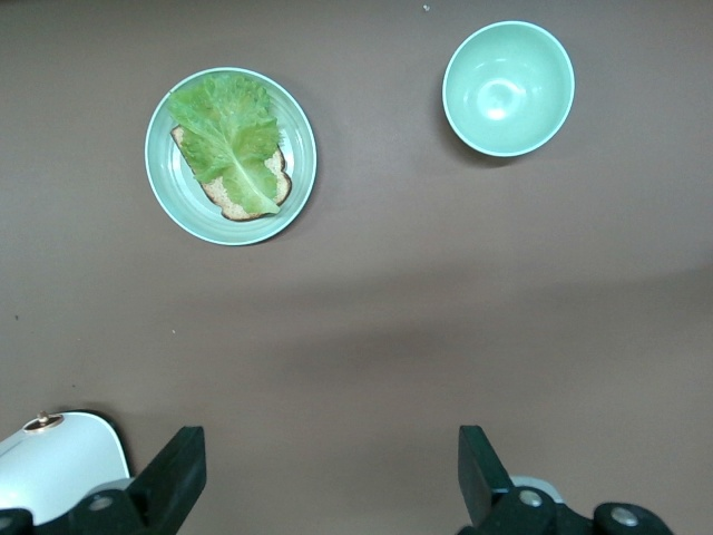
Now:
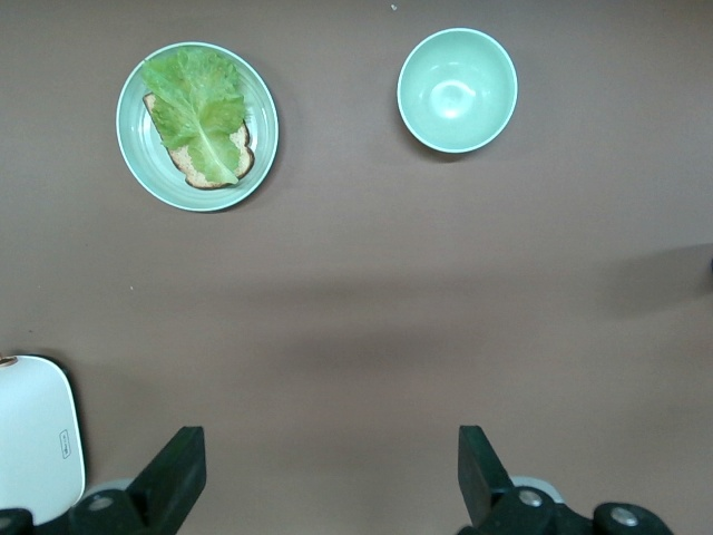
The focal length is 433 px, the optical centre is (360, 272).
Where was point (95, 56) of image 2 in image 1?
[117, 94]
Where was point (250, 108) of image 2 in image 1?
[283, 131]
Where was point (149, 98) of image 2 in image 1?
[177, 131]
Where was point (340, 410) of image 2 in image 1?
[404, 441]
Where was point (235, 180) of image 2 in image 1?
[276, 208]
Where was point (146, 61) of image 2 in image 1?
[172, 93]
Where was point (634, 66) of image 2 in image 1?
[697, 39]
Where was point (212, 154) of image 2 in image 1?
[249, 184]
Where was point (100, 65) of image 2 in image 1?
[123, 102]
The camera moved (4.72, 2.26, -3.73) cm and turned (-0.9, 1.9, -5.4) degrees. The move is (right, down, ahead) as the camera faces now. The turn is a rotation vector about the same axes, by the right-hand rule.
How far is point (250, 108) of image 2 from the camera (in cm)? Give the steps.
Match in image 1: (283, 131)
Lens distortion: small
With the camera's turn undone = (283, 131) rotated by (0.9, -1.9, 5.4) degrees = (282, 115)
Parallax in x = 282 − 250 = 32 px
Pixels from centre = 282 − 360 = -78 px
Depth = (focal length × move right − pixels from centre × move ahead) / parallax = (433 × 4.72 − (-78) × (-3.73)) / 32 = (2043.76 − 290.94) / 32 = 1752.82 / 32 = 54.8 cm
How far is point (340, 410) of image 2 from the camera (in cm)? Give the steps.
Match in image 1: (404, 441)
Lens distortion: small
With the camera's turn undone = (404, 441) rotated by (0.9, -1.9, 5.4) degrees = (374, 436)
Parallax in x = 374 − 340 = 34 px
Pixels from centre = 374 − 360 = 14 px
Depth = (focal length × move right − pixels from centre × move ahead) / parallax = (433 × 4.72 − 14 × (-3.73)) / 34 = (2043.76 − (-52.22)) / 34 = 2095.98 / 34 = 61.6 cm
